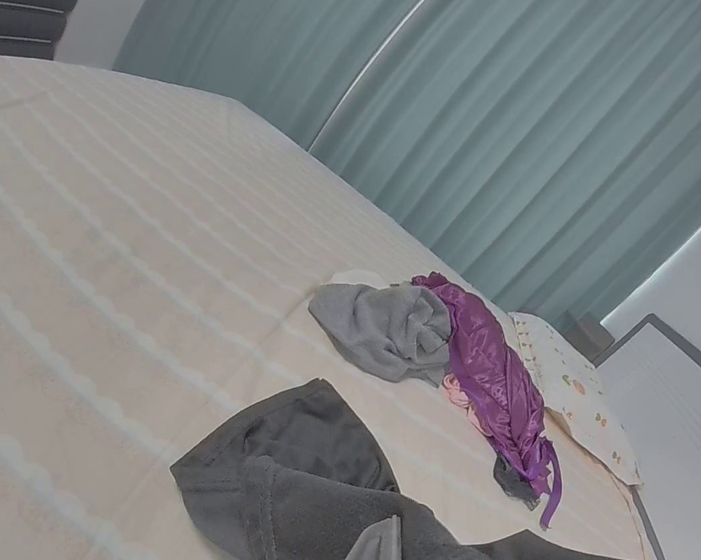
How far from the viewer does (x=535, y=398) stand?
53.3cm

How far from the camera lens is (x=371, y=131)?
1635 mm

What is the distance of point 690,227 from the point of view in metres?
1.212

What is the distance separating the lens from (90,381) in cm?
23.7

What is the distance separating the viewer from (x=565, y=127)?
4.398ft

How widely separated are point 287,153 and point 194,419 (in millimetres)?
1077

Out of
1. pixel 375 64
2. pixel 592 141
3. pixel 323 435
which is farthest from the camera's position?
pixel 375 64

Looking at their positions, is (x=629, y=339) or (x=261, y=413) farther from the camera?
(x=629, y=339)

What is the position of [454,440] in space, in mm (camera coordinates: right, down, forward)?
(145, 226, 439)

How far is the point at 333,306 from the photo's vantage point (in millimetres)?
493

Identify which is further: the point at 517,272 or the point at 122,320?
the point at 517,272

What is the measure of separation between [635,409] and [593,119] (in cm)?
125.6

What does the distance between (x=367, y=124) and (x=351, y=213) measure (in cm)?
80.3

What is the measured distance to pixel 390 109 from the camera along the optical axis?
1.582m

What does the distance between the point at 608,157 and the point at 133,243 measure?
5.762ft

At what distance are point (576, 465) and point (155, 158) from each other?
1.069 metres

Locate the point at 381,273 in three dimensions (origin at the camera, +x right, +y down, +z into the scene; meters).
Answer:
(0.071, -0.017, 0.796)

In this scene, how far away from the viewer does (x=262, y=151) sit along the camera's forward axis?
3.393ft

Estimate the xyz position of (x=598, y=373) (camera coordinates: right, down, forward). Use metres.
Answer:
(1.011, 0.346, 1.149)

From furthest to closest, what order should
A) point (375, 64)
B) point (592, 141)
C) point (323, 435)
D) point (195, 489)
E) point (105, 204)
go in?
point (375, 64), point (592, 141), point (105, 204), point (323, 435), point (195, 489)

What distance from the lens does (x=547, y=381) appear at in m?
0.771

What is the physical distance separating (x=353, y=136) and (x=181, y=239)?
1385 mm

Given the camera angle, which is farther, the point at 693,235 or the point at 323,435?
the point at 693,235
